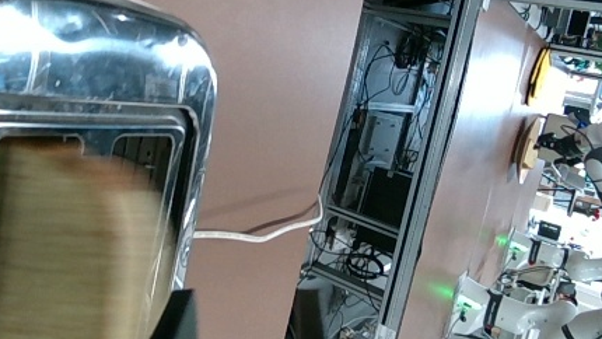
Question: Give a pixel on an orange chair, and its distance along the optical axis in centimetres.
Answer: no orange chair visible

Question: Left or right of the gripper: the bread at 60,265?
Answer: left

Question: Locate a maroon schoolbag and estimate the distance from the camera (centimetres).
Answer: maroon schoolbag not found

